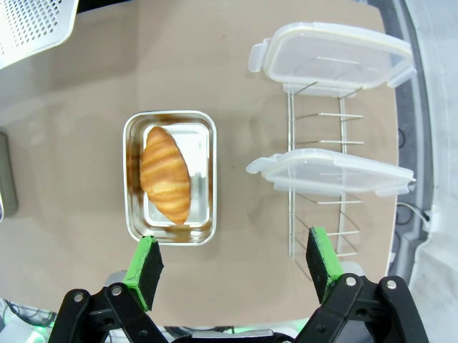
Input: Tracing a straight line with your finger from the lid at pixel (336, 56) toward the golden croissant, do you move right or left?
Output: left
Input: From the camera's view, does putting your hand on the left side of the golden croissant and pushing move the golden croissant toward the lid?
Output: yes
